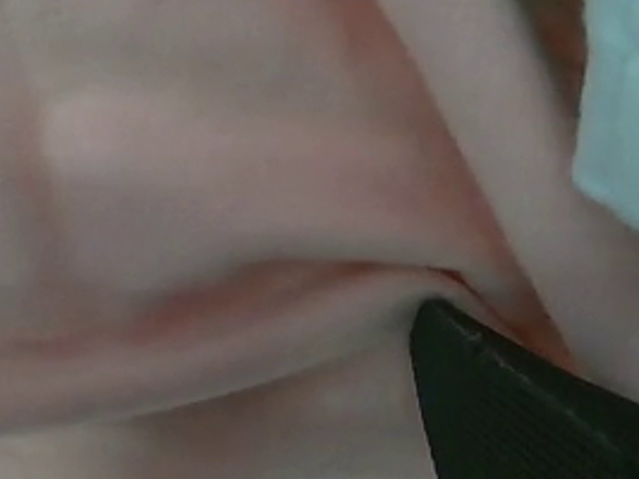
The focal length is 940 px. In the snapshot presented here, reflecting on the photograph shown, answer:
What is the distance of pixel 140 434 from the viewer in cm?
16.4

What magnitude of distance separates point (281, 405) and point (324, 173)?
41 millimetres

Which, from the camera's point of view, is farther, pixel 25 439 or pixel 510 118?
pixel 25 439

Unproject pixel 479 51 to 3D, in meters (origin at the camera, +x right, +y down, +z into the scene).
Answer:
(0.021, -0.026, 0.133)

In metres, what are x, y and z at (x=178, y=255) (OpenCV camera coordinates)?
(-0.024, 0.003, 0.155)

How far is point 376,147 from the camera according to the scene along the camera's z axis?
5.95 inches

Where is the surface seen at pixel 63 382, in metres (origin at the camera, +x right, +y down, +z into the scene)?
(-0.045, 0.025, 0.161)

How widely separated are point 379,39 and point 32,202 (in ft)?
0.203

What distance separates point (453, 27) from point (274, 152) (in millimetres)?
35

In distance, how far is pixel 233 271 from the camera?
6.15 inches

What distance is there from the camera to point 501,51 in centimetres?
13.3

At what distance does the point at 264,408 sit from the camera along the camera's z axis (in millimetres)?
163

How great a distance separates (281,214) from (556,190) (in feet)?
0.138

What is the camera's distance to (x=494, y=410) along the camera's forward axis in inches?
4.73

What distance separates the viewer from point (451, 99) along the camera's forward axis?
0.446 ft

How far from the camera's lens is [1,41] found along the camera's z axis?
5.70 inches

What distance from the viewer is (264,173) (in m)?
0.152

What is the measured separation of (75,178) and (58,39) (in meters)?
0.023

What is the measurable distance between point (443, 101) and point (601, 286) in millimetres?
35
